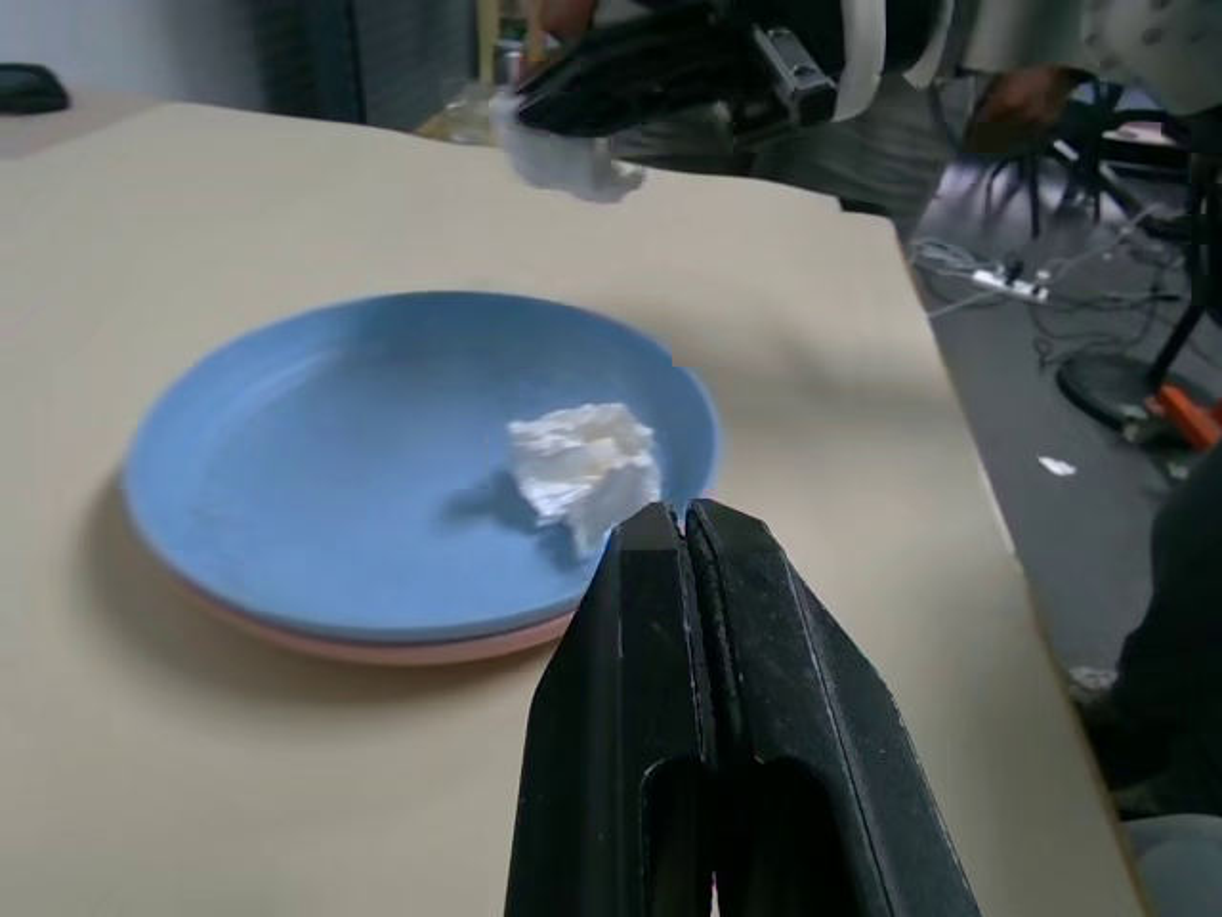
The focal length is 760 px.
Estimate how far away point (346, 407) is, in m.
0.30
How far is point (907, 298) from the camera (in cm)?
45.1
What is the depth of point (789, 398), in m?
0.35
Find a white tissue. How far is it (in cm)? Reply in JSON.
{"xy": [587, 472], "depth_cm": 25.3}
